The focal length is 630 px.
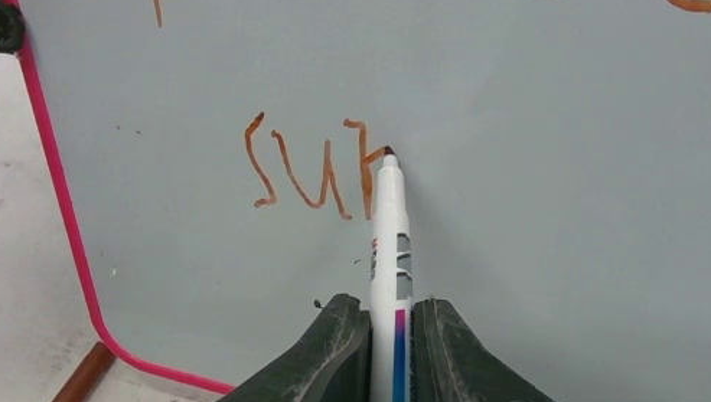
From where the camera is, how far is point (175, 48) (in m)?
0.21

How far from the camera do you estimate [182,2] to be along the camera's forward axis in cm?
20.6

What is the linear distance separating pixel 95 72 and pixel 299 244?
0.10 meters

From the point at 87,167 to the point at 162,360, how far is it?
0.316 feet

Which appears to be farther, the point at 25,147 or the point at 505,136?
the point at 25,147

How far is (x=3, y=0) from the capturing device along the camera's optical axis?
0.23 m

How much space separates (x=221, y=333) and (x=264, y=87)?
4.55 inches

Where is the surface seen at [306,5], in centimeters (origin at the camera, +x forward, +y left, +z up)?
(19.1, 1.4, 5.8)

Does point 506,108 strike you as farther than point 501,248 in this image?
No

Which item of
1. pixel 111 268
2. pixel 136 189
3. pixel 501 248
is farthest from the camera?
pixel 111 268

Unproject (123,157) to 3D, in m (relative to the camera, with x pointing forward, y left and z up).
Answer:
(0.246, 0.088, 0.016)

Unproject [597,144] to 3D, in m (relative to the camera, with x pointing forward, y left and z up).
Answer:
(0.176, -0.070, 0.016)

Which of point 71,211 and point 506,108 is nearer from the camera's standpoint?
point 506,108

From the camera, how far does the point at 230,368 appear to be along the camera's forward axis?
0.916ft

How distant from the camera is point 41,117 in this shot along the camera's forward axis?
0.25 metres

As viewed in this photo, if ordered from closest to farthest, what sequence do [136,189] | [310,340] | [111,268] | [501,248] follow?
[310,340] < [501,248] < [136,189] < [111,268]

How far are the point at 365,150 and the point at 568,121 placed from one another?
0.213 ft

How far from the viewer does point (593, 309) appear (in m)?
0.20

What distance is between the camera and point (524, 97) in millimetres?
179

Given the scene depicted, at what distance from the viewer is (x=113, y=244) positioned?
0.27 meters

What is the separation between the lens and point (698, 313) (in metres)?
0.19

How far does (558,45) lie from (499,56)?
17 millimetres

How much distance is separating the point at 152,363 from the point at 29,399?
81 millimetres
